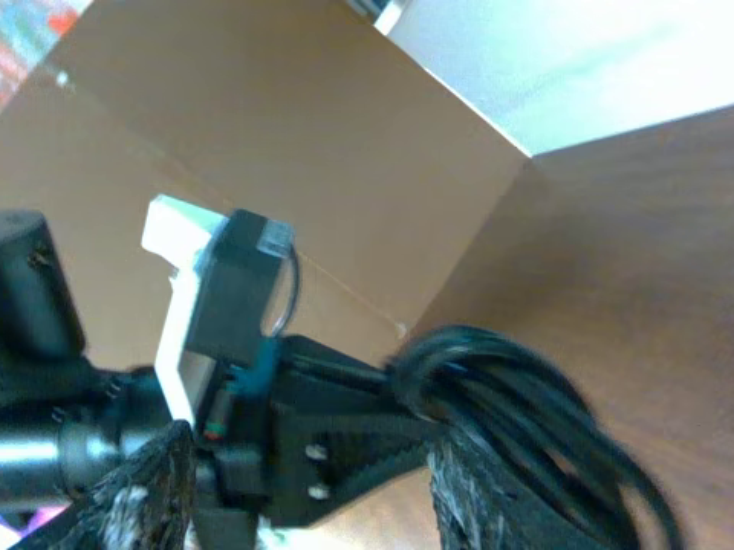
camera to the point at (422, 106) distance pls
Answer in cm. It's 91.6 cm away.
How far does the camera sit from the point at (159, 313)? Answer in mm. It's about 807 mm away.
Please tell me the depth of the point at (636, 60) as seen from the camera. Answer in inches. The depth is 25.0 in.
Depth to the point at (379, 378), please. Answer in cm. The depth is 20.8 cm.
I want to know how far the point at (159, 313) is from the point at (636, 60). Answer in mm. Somewhere around 771 mm.
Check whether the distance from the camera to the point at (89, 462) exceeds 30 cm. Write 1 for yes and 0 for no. 0
